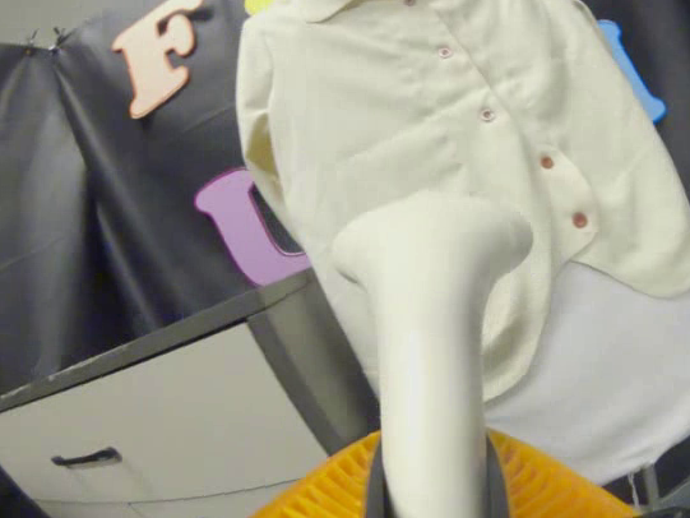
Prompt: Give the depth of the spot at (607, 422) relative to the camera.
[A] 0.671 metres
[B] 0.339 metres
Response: B

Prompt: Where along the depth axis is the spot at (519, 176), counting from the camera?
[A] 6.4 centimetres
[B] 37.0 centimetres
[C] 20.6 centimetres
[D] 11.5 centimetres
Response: B

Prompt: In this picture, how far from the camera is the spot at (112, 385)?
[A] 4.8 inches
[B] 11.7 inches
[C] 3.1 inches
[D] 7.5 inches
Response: B

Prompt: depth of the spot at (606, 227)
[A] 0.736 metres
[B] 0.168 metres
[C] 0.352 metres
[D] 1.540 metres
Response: C

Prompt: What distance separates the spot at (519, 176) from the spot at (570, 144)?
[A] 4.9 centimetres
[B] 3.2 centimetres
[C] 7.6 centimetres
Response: C

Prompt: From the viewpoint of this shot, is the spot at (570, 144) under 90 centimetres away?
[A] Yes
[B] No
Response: A

